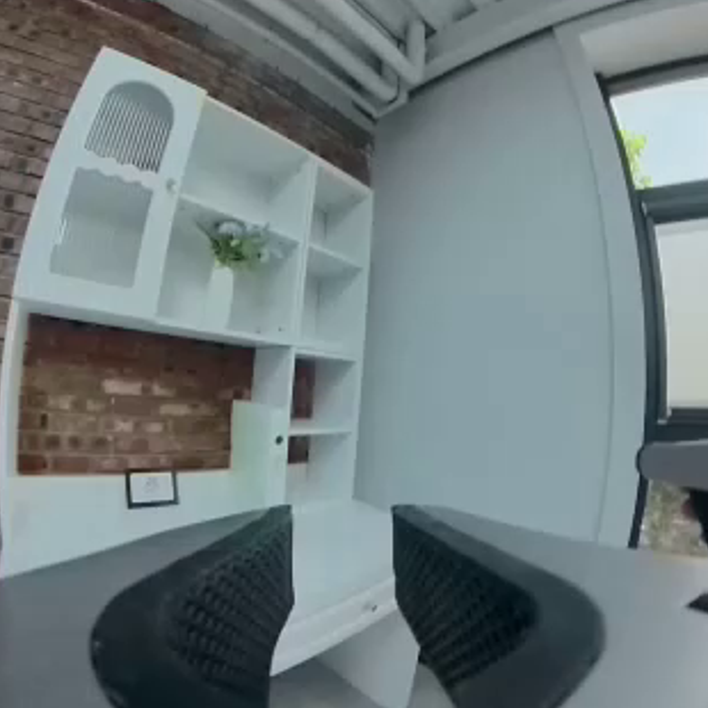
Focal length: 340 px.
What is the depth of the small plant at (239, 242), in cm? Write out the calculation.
Physical span: about 16.6 cm
Endpoints: (212, 252), (269, 233)
Apparent span = sqrt((269 - 212)^2 + (252 - 233)^2) = 60 px
Depth = focal length * physical span / apparent span = 340 * 16.6 / 60 = 94.1 cm
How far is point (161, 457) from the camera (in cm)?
101.6
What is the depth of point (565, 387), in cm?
101.0
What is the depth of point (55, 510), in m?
0.70
